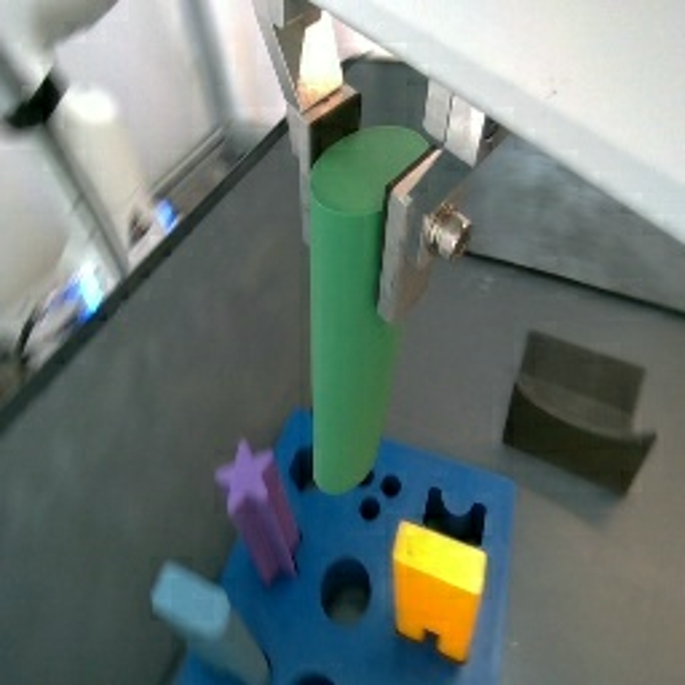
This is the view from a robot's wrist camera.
Okay, the spot at pixel <349, 651> versus the spot at pixel <97, 140>: which one's closer to the camera?
Answer:
The spot at pixel <349, 651>.
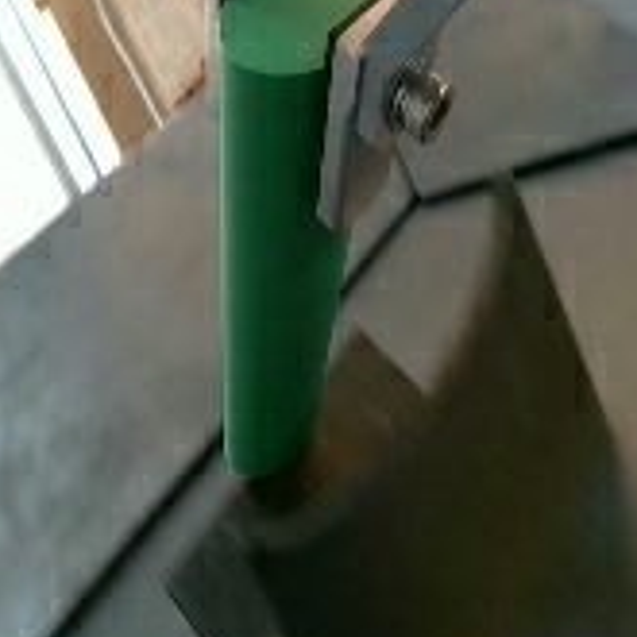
Okay, the spot at pixel <503, 183> versus the spot at pixel <102, 214>: which one's closer to the camera?
Answer:
The spot at pixel <503, 183>.
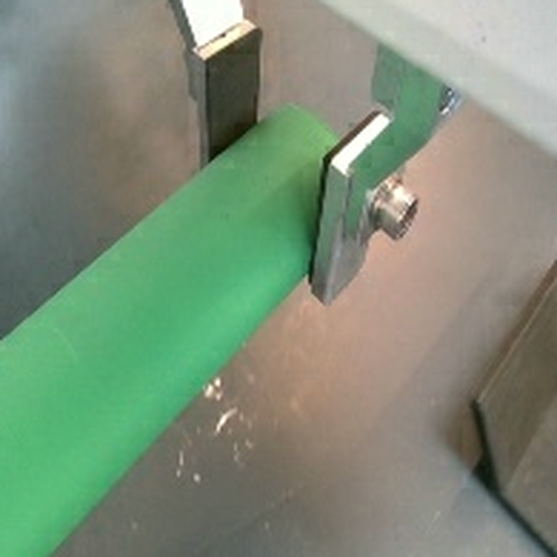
Okay, the spot at pixel <267, 375> versus the spot at pixel <69, 424>: which one's closer to the camera?
Answer:
The spot at pixel <69, 424>.
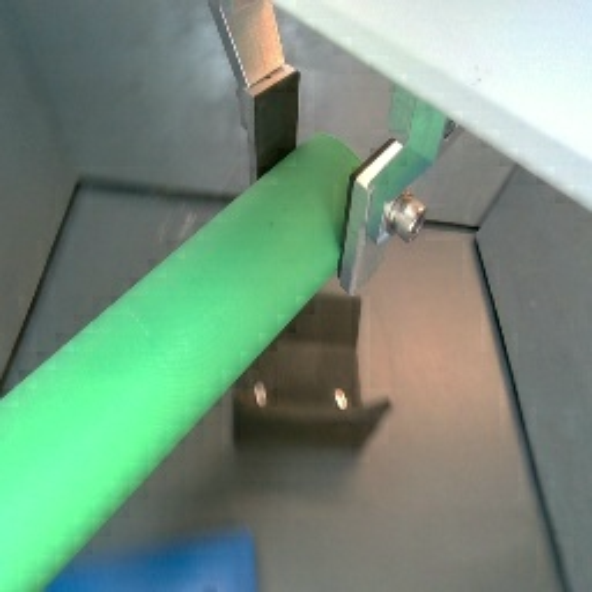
Okay, the spot at pixel <225, 551> versus the spot at pixel <65, 86>: which one's closer to the camera?
Answer:
The spot at pixel <225, 551>.
